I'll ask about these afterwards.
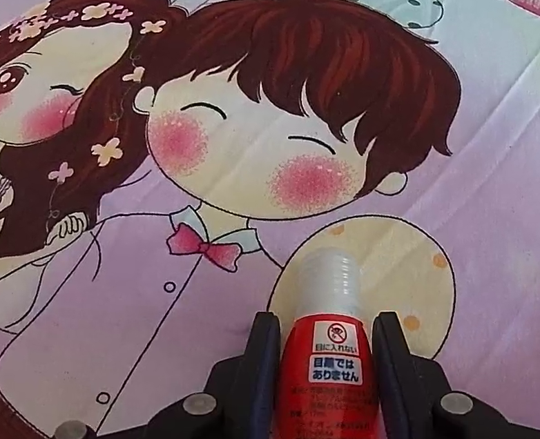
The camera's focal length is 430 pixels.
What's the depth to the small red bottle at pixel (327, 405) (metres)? 0.092
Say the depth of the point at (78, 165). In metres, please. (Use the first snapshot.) 0.157
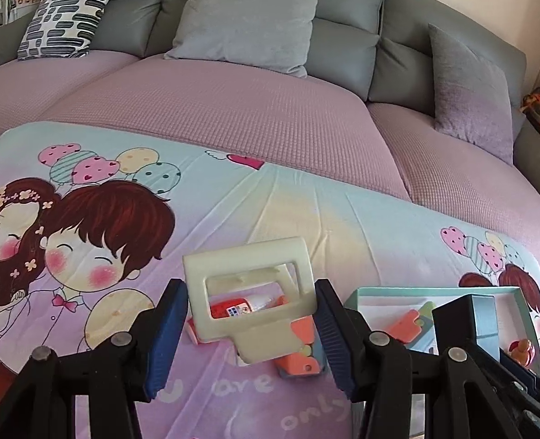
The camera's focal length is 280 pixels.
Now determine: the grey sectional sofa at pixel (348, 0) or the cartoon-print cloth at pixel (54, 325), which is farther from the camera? grey sectional sofa
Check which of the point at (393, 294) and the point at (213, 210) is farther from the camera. point at (213, 210)
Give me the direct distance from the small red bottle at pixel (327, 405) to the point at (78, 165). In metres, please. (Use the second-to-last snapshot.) 0.128
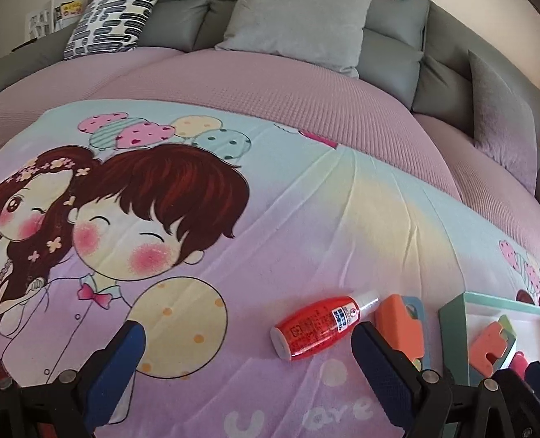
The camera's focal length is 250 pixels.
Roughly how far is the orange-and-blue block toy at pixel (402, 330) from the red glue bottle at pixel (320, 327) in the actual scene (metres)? 0.057
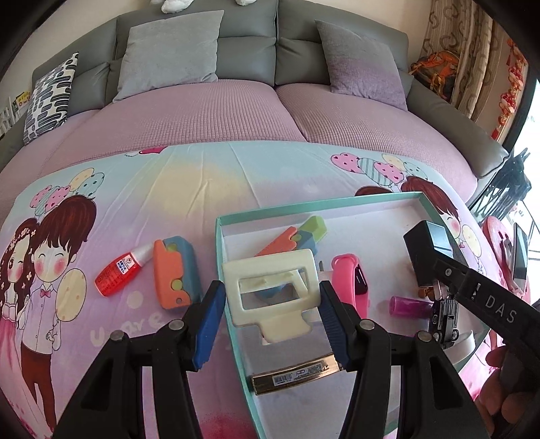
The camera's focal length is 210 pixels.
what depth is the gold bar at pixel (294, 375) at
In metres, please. 0.120
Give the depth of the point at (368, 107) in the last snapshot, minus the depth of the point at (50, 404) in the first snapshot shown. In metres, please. 0.423
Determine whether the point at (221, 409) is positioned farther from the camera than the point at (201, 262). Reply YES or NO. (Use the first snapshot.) NO
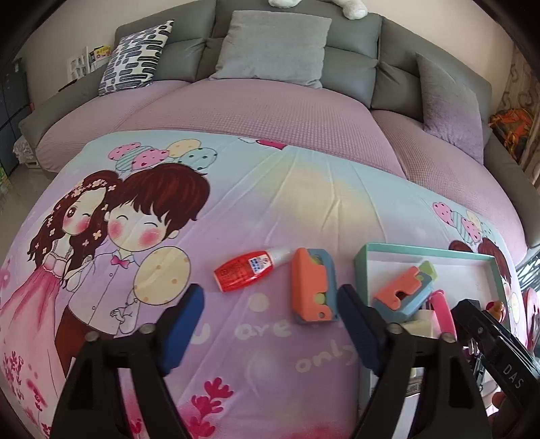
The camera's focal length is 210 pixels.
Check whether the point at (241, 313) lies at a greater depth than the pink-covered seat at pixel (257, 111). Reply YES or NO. NO
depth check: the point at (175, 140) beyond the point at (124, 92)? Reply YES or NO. NO
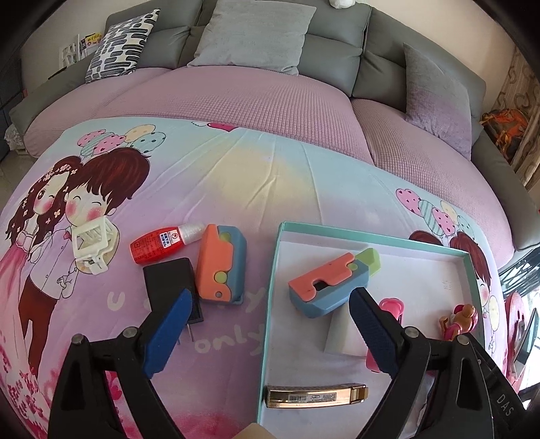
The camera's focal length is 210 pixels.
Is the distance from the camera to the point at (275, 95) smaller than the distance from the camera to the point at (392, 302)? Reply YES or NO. NO
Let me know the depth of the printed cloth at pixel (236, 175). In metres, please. 0.240
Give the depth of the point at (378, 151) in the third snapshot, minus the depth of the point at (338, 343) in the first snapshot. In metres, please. 0.238
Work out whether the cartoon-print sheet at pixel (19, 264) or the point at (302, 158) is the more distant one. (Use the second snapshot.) point at (302, 158)
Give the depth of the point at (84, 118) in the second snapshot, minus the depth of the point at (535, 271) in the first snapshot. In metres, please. 0.265
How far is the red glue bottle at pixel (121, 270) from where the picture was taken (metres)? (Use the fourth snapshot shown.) 0.157
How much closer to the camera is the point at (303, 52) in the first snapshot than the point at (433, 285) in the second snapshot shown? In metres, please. 0.099
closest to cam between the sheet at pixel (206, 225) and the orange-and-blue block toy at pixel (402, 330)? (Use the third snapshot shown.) orange-and-blue block toy
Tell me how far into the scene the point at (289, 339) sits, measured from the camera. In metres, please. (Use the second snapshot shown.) 0.106
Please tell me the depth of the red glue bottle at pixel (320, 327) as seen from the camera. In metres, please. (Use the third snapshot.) 0.124
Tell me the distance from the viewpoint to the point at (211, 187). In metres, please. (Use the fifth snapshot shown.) 0.245
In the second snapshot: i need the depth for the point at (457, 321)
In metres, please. 0.125
